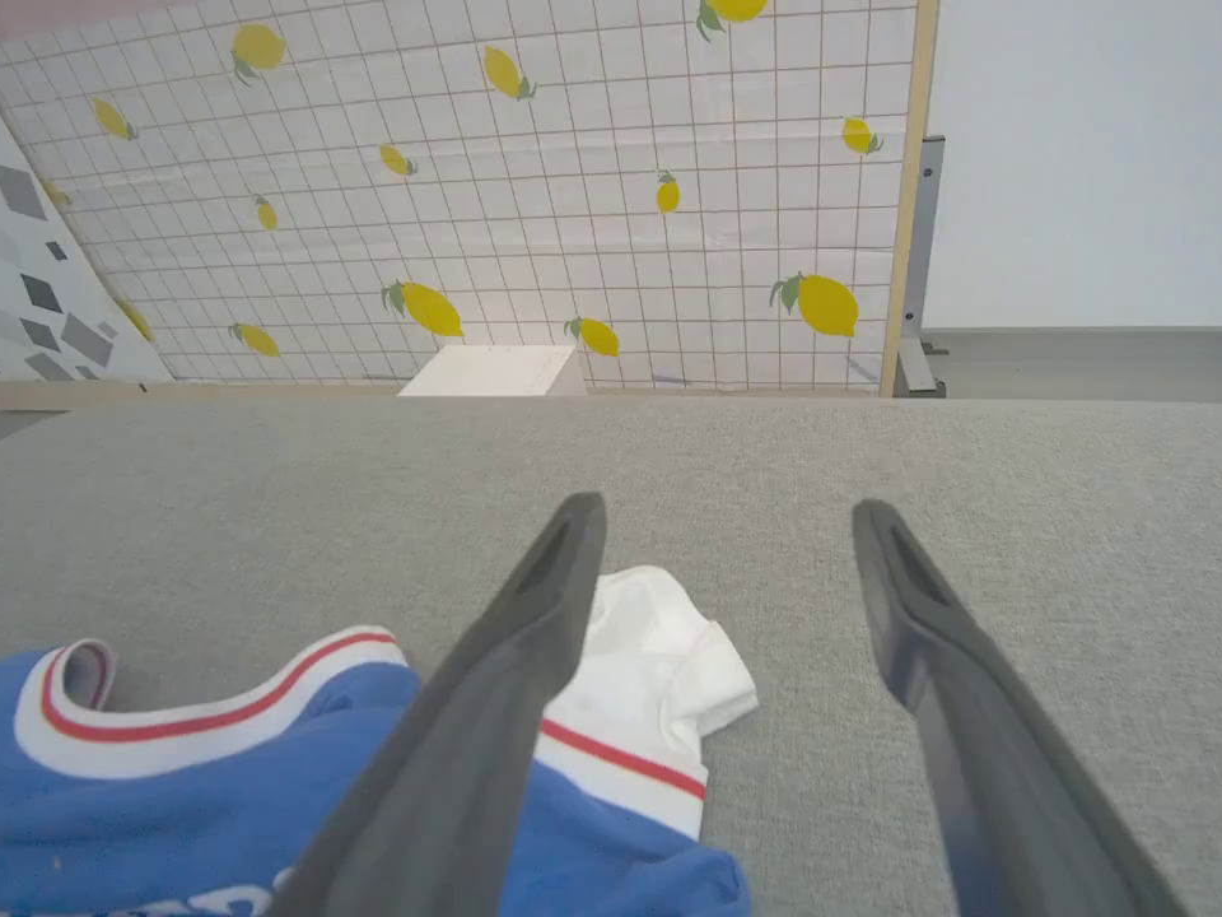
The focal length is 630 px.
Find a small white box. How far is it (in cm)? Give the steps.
Position in the image: (477, 371)
Edges: (420, 371), (579, 371)
Size in the image = 579 - 420 = 159 px
Physical size ≈ 22.7 cm
Distance from the camera = focal length · physical size / size in the image = 630 · 22.7 / 159 = 89.9 cm
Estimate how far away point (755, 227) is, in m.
0.75
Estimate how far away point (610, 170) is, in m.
0.73
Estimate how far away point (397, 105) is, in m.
0.72
